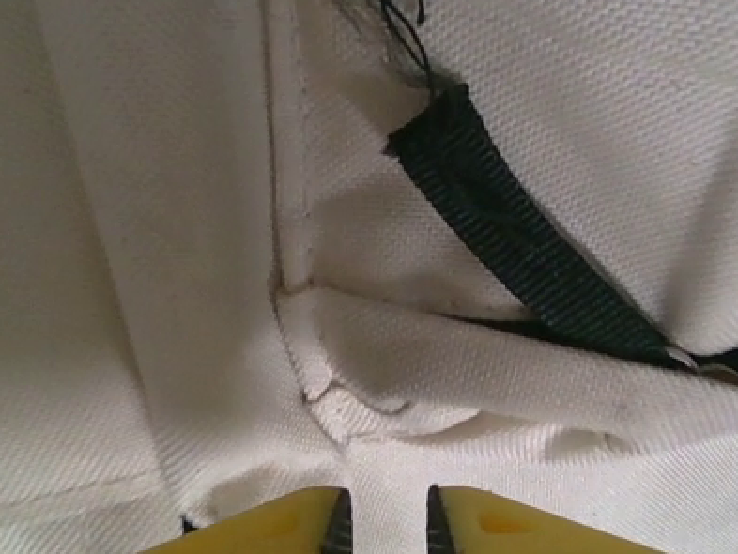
* **3D dist the point at (323, 455) to the point at (630, 346) (mm):** 50
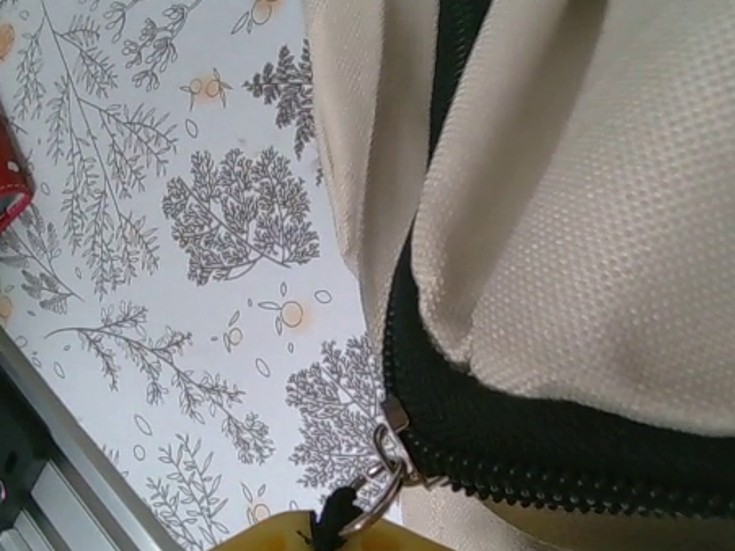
* **3D dist the point at (188, 351) to the point at (170, 116) (mm):** 95
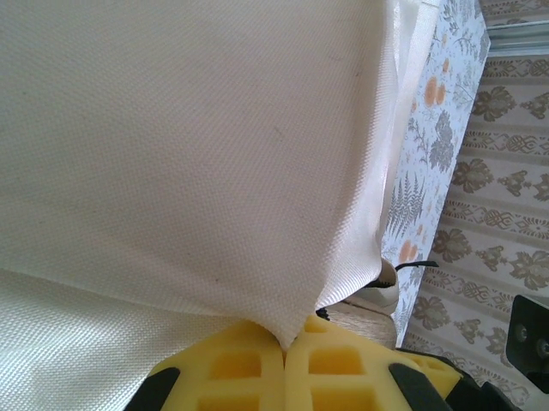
* **3D dist the point at (156, 179) to the point at (123, 222) (mm):** 11
